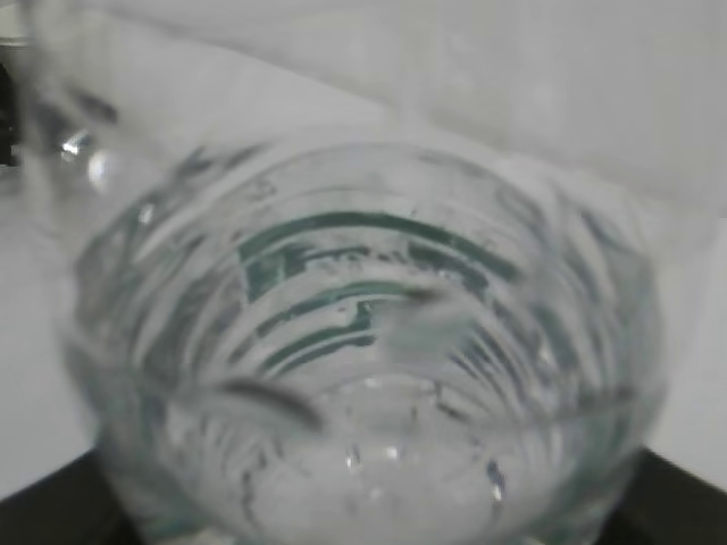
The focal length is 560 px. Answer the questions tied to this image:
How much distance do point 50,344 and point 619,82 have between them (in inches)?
16.27

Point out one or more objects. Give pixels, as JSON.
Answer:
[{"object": "bottle", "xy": [364, 342]}]

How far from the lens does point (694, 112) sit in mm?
405

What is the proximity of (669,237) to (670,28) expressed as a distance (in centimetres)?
14.3

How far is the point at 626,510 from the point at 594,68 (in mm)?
414

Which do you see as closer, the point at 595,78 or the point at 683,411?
the point at 683,411

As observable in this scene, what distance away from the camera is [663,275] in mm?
362

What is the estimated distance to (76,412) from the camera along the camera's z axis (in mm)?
272

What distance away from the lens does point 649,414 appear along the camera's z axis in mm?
277

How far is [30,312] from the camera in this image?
321 mm

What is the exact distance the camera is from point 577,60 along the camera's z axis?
1.375ft

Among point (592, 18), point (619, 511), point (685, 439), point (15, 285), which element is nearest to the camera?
point (619, 511)

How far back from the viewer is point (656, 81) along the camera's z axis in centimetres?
40.4

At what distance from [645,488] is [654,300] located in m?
0.30

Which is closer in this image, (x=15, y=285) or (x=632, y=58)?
(x=15, y=285)

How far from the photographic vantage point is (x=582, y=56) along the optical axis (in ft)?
1.37

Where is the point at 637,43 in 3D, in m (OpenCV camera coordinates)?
(0.192, -0.148, 0.397)

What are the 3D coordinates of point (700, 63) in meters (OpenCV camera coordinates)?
(0.229, -0.130, 0.385)
